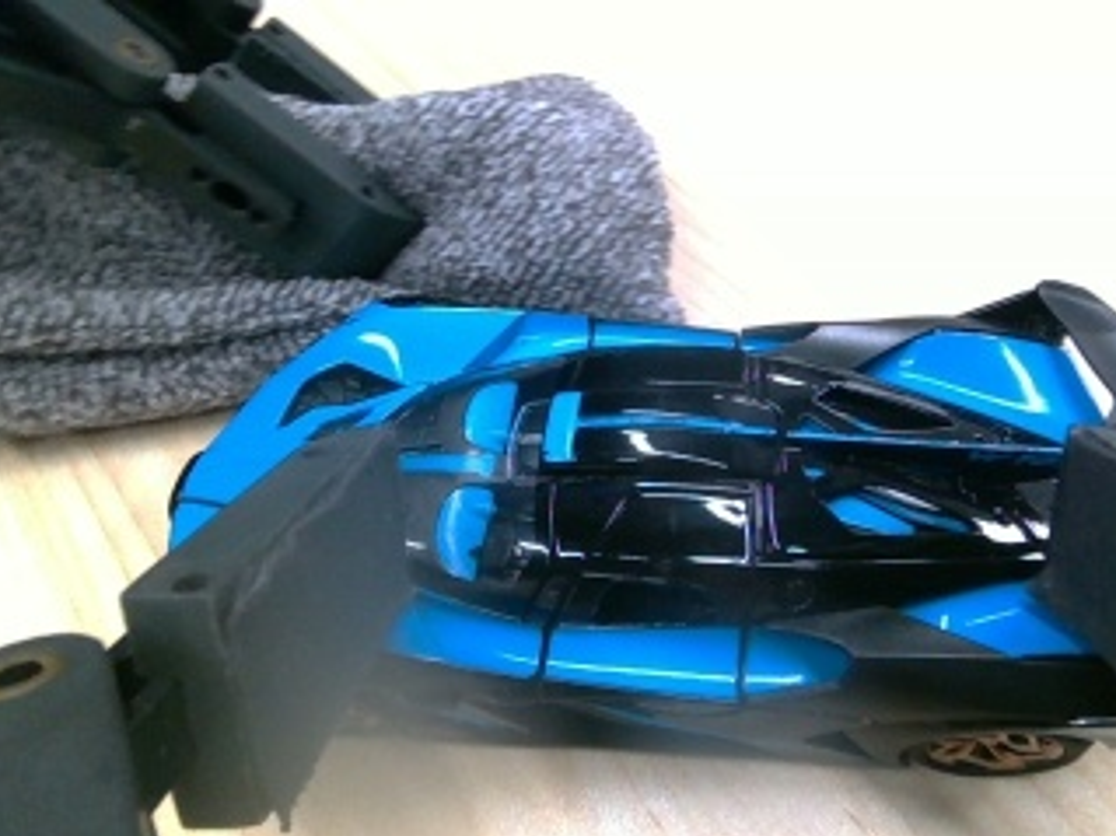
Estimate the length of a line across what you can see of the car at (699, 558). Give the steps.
Real size ≈ 6.0 cm
Edge pixels: (699, 330), (699, 739)
Size in the image = 739 - 330 = 409 px
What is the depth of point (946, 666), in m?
0.088
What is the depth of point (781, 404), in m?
0.107
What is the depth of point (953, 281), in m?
0.172
